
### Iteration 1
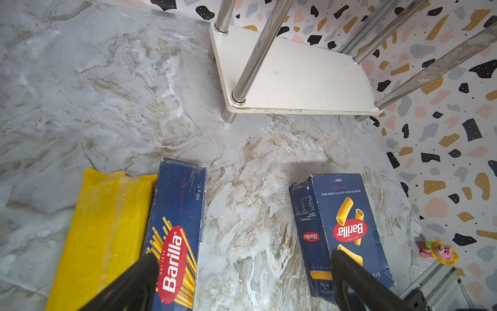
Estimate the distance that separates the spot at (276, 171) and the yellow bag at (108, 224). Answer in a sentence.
The vector from the spot at (276, 171) to the yellow bag at (108, 224) has a length of 29.4 cm.
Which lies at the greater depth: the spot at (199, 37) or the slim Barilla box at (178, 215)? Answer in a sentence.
Of the spot at (199, 37) and the slim Barilla box at (178, 215), the camera is farther from the spot at (199, 37).
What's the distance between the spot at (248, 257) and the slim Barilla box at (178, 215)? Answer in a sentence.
The distance of the spot at (248, 257) from the slim Barilla box at (178, 215) is about 13.9 cm.

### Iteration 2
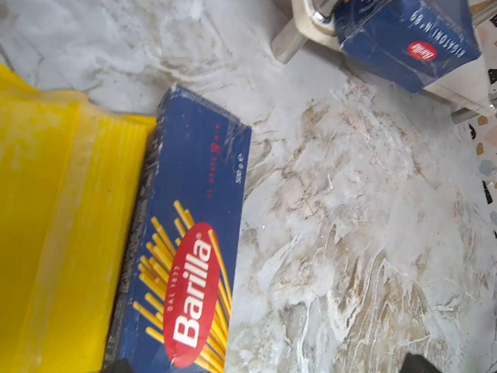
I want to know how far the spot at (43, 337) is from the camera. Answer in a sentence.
The camera sees the spot at (43, 337) at a depth of 14.8 cm.
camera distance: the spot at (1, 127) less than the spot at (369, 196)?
yes

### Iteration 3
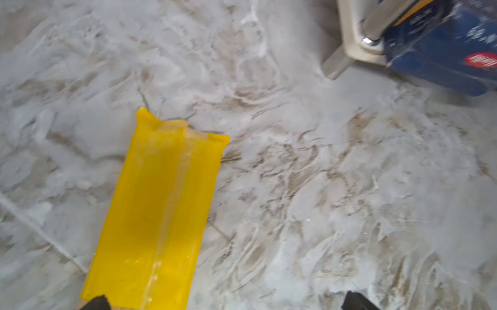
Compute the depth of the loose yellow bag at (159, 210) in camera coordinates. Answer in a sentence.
The photo places the loose yellow bag at (159, 210) at a depth of 19.3 cm.
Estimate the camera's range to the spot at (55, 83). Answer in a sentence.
The spot at (55, 83) sits 21.7 cm from the camera.
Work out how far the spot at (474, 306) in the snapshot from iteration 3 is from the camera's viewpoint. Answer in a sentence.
The depth at the spot at (474, 306) in the snapshot from iteration 3 is 31.7 cm.
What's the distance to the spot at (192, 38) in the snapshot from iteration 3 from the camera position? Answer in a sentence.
The camera sees the spot at (192, 38) in the snapshot from iteration 3 at a depth of 28.6 cm.

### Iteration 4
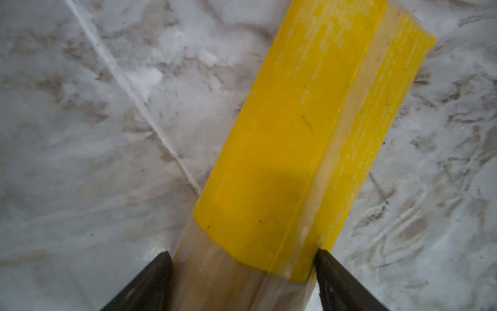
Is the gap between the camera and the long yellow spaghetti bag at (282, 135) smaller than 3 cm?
no
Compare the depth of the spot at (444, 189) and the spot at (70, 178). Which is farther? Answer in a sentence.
Between the spot at (444, 189) and the spot at (70, 178), the one lying at greater depth is the spot at (444, 189).
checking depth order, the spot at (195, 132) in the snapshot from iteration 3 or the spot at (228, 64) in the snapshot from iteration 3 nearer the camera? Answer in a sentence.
Looking at the spot at (195, 132) in the snapshot from iteration 3 and the spot at (228, 64) in the snapshot from iteration 3, what sits nearer the lens is the spot at (195, 132) in the snapshot from iteration 3.
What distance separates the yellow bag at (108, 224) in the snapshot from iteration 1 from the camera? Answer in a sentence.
The yellow bag at (108, 224) in the snapshot from iteration 1 is at a depth of 22.0 cm.
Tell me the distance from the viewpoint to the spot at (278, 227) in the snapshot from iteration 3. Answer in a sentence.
The camera's distance to the spot at (278, 227) in the snapshot from iteration 3 comes out to 25.2 cm.
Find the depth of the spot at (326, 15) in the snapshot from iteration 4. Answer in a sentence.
From the lens, the spot at (326, 15) in the snapshot from iteration 4 is about 8.3 cm away.
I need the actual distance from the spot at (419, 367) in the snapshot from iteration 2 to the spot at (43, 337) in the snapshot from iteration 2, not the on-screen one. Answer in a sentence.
The spot at (419, 367) in the snapshot from iteration 2 and the spot at (43, 337) in the snapshot from iteration 2 sit about 17.5 cm from each other.
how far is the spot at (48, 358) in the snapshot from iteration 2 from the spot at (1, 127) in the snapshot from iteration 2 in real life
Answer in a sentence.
The direct distance between the spot at (1, 127) in the snapshot from iteration 2 and the spot at (48, 358) in the snapshot from iteration 2 works out to 12.0 cm.
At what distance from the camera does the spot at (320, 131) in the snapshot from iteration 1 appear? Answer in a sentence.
In camera coordinates, the spot at (320, 131) in the snapshot from iteration 1 has a depth of 47.7 cm.
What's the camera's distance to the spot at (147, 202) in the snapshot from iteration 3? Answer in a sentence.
The spot at (147, 202) in the snapshot from iteration 3 is at a depth of 19.2 cm.
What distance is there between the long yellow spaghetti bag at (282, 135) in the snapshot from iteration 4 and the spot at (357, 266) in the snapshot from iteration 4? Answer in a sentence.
The straight-line distance between the long yellow spaghetti bag at (282, 135) in the snapshot from iteration 4 and the spot at (357, 266) in the snapshot from iteration 4 is 9.9 cm.
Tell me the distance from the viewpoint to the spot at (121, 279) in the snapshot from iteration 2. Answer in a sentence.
Judging by eye, the spot at (121, 279) in the snapshot from iteration 2 is 17.6 cm from the camera.
